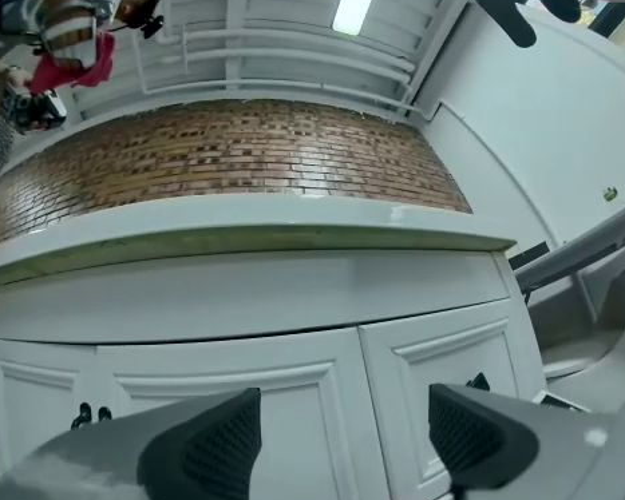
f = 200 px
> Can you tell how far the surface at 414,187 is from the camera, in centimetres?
110.4 cm
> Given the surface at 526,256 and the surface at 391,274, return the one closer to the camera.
The surface at 391,274
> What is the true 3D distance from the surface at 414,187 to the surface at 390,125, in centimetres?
77.8 cm
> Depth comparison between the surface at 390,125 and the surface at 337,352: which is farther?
The surface at 390,125
